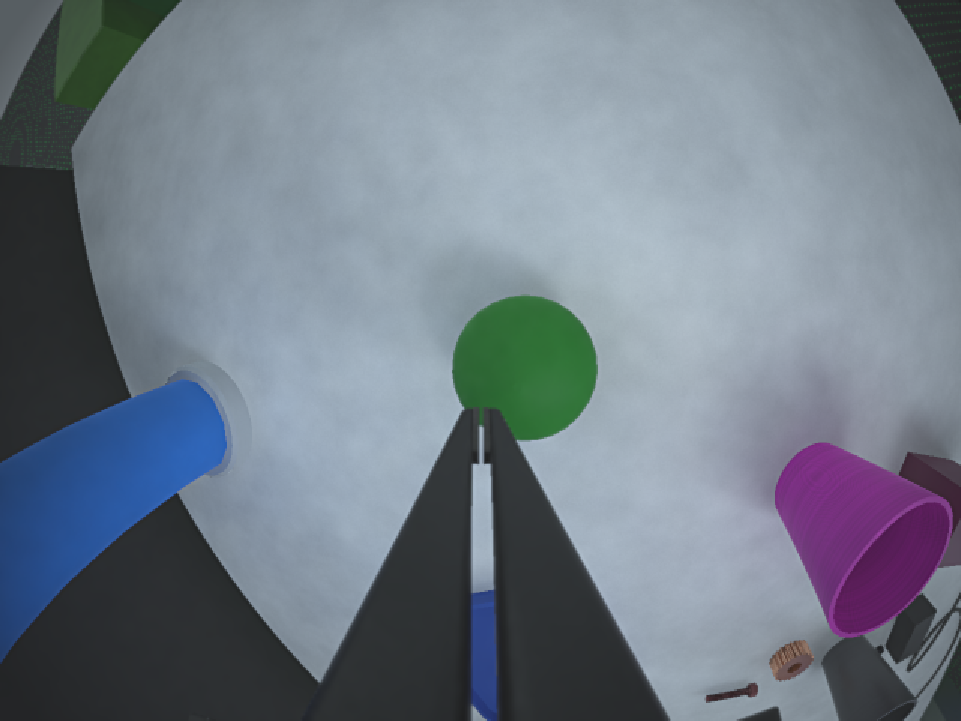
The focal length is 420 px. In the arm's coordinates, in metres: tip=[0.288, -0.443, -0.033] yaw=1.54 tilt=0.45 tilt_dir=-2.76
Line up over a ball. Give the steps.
Ball: pixel (526, 365)
Spot straight below the gripper: (498, 384)
Offset right in the image ~ 0.011 m
Offset up in the image ~ 0.008 m
Image right, in the arm's axes = (cos(yaw), sin(yaw)) = (cos(1.54), sin(1.54)) = (0.031, 1.000)
Image up, in the arm's axes = (-sin(yaw), cos(yaw)) = (-1.000, 0.031)
Move = offset right * image right + offset up * image up = 0.011 * (0.031, 1.000) + 0.008 * (-1.000, 0.031) = (-0.008, 0.011) m
Target = tip + move = (0.288, -0.443) + (-0.008, 0.011) = (0.280, -0.432) m
Length of the move = sqrt((-0.008)**2 + 0.011**2) = 0.014 m
Already lined up (within 0.02 m)? 0.014 < 0.02, so yes
